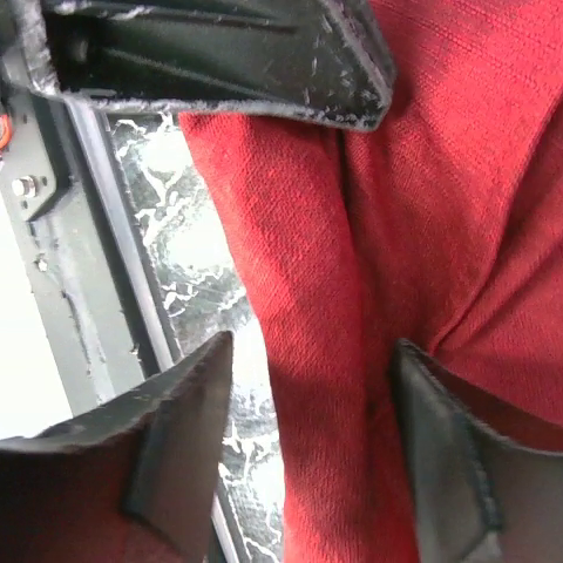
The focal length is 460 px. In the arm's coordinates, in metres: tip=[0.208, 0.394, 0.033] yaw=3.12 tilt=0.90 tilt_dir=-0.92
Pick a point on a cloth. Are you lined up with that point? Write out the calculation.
Cloth: at (499, 229)
Spot straight below the gripper: (346, 329)
Error right in the image ≈ 0.056 m
Error up in the image ≈ 0.040 m
Image right, in the arm's axes = (cos(yaw), sin(yaw)) = (cos(3.12), sin(3.12)) = (-1.000, 0.022)
Image up, in the arm's axes = (-sin(yaw), cos(yaw)) = (-0.022, -1.000)
Move = error right × image right + error up × image up = 0.056 × (-1.000, 0.022) + 0.040 × (-0.022, -1.000) = (-0.057, -0.039) m
Target = tip + move = (0.208, 0.394) + (-0.057, -0.039) = (0.151, 0.355) m
Distance to move = √((-0.057)² + (-0.039)²) = 0.069 m
Lined up (within 0.02 m)? 0.069 ≥ 0.02, so no
